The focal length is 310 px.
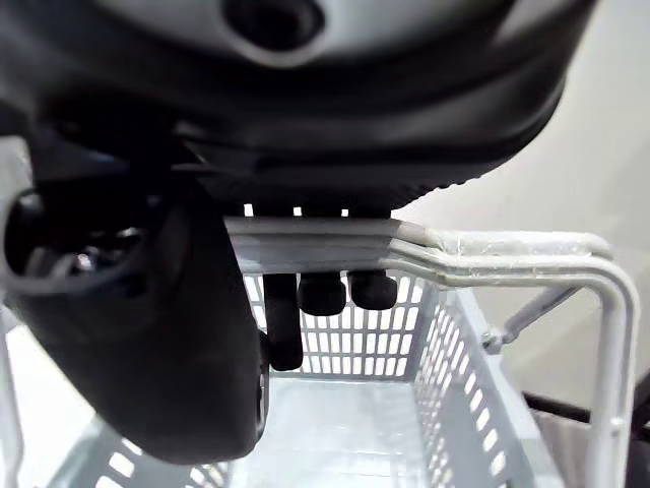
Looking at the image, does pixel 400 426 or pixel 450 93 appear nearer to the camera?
pixel 450 93

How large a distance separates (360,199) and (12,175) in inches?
6.72

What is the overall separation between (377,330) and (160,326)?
1.195ft

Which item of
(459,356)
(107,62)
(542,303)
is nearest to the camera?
(107,62)

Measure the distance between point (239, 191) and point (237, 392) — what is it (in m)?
0.043

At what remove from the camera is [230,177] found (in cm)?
6.1

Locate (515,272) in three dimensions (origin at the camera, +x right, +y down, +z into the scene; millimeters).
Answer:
(53, 7, 88)

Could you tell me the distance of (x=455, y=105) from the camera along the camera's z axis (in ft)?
0.172

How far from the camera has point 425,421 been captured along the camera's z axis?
360mm

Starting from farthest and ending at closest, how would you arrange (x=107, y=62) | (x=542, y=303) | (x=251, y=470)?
1. (x=251, y=470)
2. (x=542, y=303)
3. (x=107, y=62)

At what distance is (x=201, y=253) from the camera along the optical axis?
0.169 feet

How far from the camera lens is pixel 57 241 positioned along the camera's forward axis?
43mm

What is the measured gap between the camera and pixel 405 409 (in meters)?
0.387

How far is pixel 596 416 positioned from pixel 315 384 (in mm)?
356

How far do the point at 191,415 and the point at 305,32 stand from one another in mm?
67

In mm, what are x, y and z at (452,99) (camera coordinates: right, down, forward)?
(20, -25, 51)

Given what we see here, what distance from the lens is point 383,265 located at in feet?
0.286

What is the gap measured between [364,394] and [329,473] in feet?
0.320

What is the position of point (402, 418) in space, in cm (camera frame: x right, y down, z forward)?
(8.9, 21.0, 37.9)

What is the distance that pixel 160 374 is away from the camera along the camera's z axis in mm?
51

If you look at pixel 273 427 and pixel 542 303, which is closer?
pixel 542 303

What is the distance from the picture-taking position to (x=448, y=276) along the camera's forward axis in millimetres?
86

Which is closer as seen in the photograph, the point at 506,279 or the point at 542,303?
the point at 506,279
